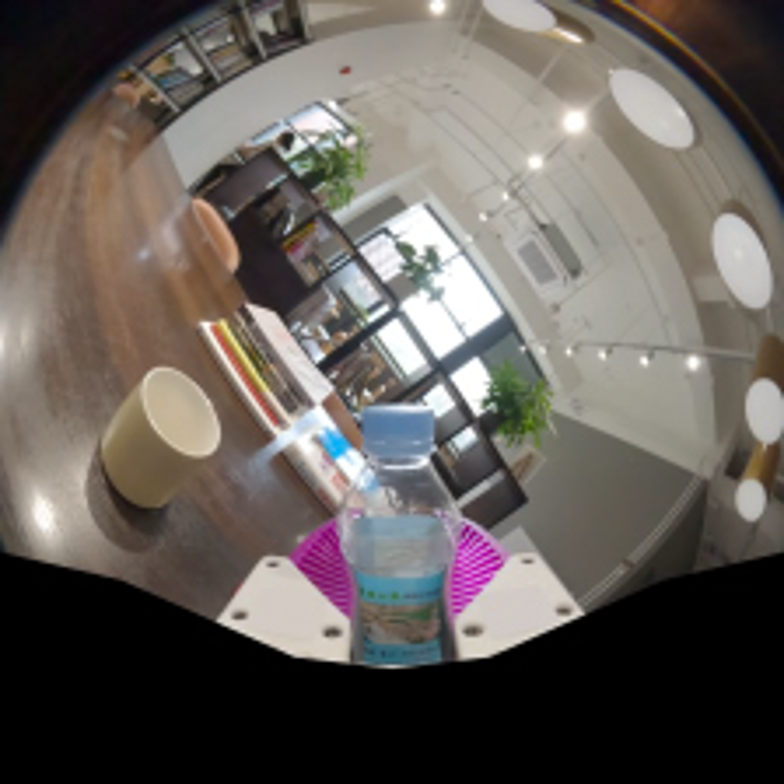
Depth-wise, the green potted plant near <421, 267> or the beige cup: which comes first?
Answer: the beige cup
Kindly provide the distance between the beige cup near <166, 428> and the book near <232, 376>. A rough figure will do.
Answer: 0.31 metres
